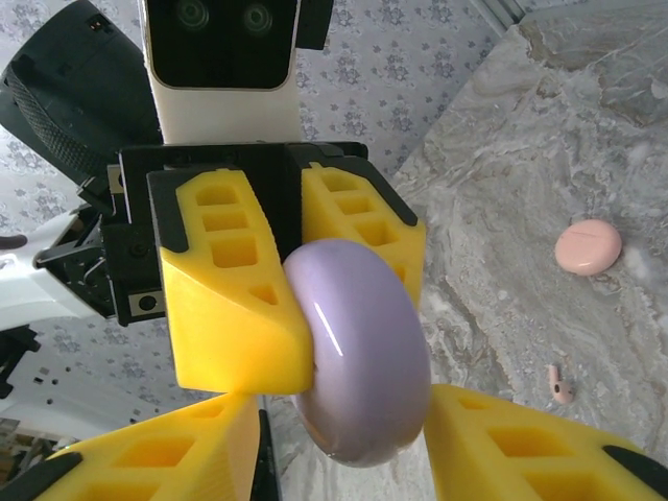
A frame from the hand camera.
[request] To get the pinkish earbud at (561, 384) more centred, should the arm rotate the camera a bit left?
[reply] No
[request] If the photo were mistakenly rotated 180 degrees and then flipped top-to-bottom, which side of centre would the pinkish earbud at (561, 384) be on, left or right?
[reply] Left
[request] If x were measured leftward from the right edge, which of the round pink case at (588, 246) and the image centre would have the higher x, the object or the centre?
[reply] The centre
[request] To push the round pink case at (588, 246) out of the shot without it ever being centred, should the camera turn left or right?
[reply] Left
